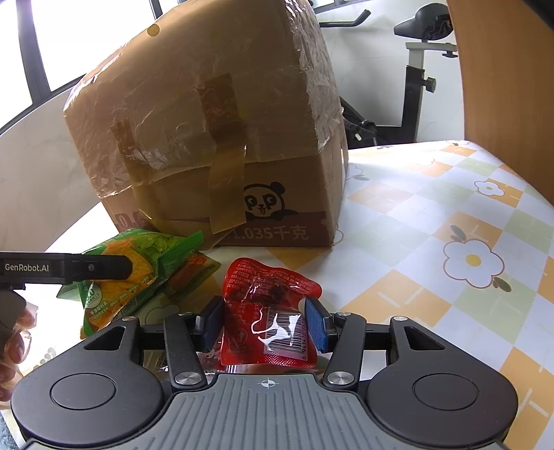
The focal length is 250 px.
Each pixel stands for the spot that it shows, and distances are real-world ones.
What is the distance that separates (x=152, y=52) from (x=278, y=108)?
109mm

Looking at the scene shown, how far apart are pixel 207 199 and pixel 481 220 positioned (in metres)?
0.264

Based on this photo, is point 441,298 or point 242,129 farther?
point 242,129

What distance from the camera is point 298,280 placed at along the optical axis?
0.140 meters

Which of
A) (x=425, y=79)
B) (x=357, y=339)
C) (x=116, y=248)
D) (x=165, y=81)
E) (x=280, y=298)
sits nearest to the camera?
(x=357, y=339)

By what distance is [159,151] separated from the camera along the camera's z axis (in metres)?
0.208

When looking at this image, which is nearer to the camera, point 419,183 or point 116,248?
point 116,248

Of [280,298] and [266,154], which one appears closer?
[280,298]

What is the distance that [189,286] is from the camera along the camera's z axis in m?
0.229

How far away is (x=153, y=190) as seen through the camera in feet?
0.779

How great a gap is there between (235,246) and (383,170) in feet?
0.732

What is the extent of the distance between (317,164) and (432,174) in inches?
8.16

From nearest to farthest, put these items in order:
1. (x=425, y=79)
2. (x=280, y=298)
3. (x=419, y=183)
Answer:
(x=280, y=298), (x=419, y=183), (x=425, y=79)

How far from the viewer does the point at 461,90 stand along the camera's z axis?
2.230 feet

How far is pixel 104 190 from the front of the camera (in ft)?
0.892

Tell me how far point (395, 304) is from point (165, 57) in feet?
0.792

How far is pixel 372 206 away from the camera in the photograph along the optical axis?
25.8cm

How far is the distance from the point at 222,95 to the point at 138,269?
0.148 meters

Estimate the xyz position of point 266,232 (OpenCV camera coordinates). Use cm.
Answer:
(-0.1, -0.9, 23.3)

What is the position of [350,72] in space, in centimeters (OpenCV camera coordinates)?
(42.3, -86.6, 107.3)

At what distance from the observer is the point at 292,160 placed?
182 millimetres

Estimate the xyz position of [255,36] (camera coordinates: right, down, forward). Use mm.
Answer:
(-8, -133, 129)

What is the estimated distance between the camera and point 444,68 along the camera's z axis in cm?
68.0
